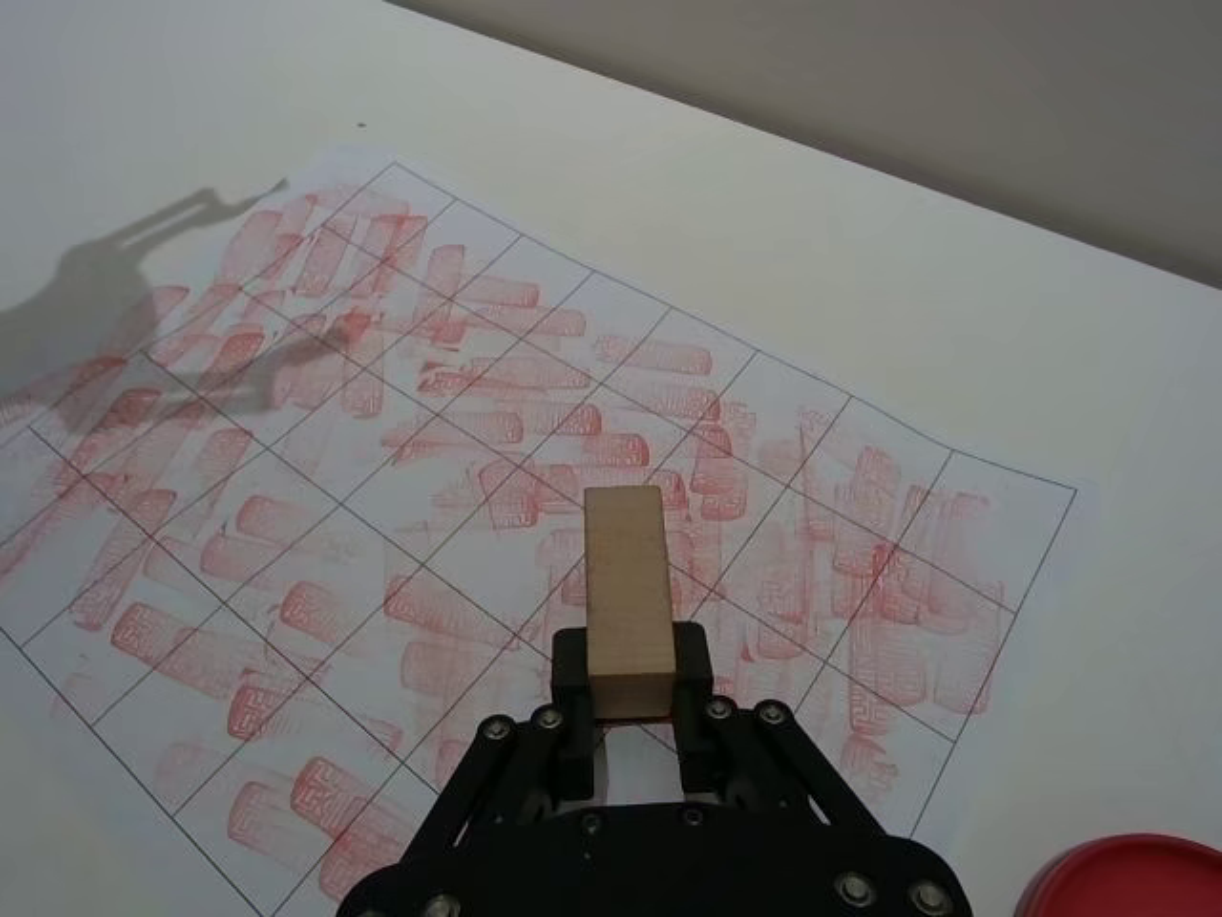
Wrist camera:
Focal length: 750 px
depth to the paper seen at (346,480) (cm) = 22.1
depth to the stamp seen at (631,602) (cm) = 16.7
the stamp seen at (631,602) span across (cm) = 1.9
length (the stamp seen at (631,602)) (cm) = 5.4
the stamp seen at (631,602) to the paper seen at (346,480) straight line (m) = 0.101
